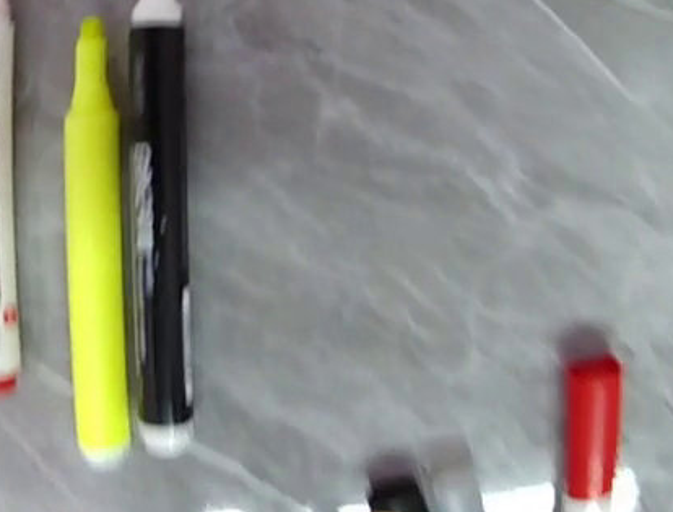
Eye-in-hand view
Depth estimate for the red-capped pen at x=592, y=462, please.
About 17.1 centimetres.
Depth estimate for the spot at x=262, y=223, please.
About 17.8 centimetres.
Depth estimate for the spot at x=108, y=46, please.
About 17.1 centimetres.
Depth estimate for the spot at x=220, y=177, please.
About 17.6 centimetres.
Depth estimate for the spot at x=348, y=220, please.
About 17.7 centimetres.
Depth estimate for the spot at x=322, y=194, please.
About 17.6 centimetres.
